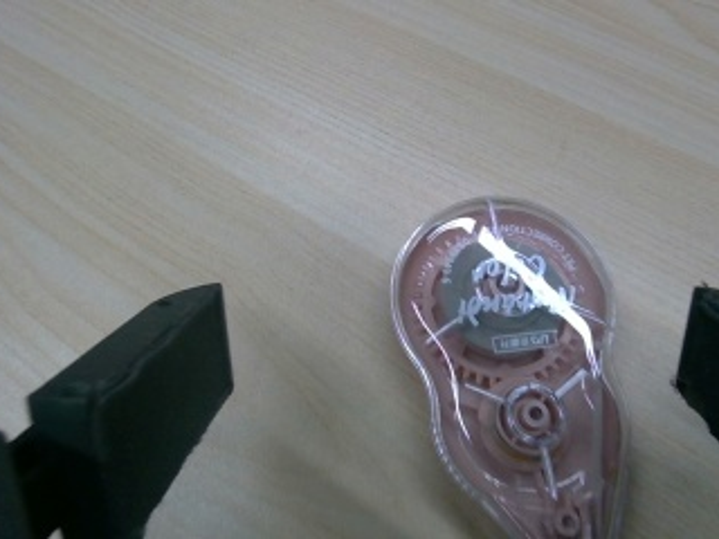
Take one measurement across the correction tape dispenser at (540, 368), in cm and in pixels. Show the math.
Real size ~ 4.3 cm
Edges: (424, 381), (607, 362)
Size in pixels = sqrt((607 - 424)**2 + (381 - 362)**2) = 184 px
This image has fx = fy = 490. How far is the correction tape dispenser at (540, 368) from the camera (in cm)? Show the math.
Distance = focal length * real size / size in pixels = 490 * 4.3 / 184 = 11.5 cm
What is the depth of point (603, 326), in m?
0.118
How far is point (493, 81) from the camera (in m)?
0.162
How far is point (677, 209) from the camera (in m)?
0.141
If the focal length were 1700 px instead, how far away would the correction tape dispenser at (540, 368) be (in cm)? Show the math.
Distance = focal length * real size / size in pixels = 1700 * 4.3 / 184 = 39.7 cm
